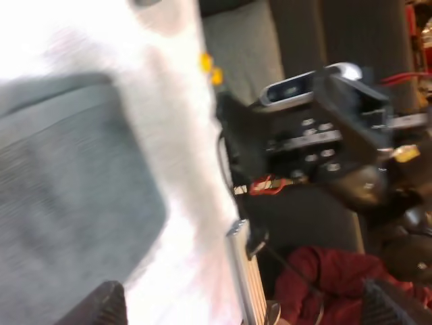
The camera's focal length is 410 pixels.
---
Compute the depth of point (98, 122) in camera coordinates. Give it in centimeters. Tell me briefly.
Somewhere near 31.1 cm.

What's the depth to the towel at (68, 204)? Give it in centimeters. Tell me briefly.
Depth: 26.7 cm.

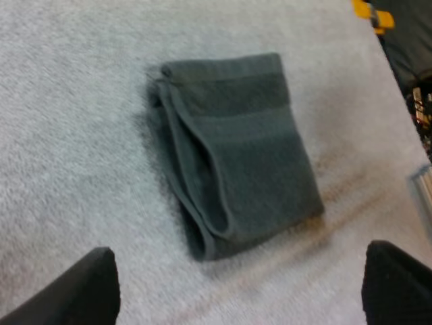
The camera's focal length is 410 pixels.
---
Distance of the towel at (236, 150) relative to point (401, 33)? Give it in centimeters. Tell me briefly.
~102.7 cm

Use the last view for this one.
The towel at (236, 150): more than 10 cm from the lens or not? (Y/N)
Y

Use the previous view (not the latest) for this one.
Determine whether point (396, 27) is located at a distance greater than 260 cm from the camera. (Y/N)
N

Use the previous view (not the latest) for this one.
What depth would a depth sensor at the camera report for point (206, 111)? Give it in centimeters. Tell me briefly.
That's 61.4 cm.

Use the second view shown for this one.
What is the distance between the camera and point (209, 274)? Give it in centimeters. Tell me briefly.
32.3 cm.

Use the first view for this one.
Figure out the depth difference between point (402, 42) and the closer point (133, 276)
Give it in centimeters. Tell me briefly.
My estimate is 94.6 cm.

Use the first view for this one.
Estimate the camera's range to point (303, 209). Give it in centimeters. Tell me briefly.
Around 123.0 cm.

